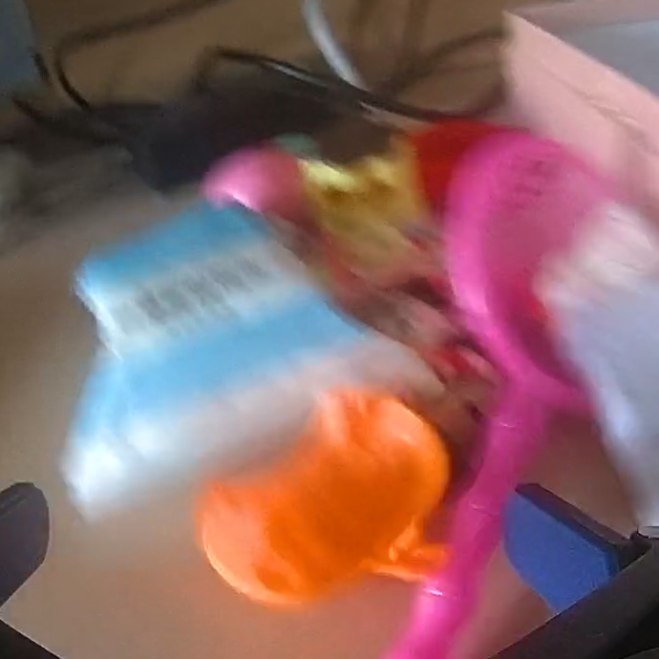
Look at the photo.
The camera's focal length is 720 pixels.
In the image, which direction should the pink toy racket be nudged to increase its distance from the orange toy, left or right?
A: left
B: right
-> B
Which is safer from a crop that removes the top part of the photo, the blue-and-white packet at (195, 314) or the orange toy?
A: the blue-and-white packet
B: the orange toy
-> B
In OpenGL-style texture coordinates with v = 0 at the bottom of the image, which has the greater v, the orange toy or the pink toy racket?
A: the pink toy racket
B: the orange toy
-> A
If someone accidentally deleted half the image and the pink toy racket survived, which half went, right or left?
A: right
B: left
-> B
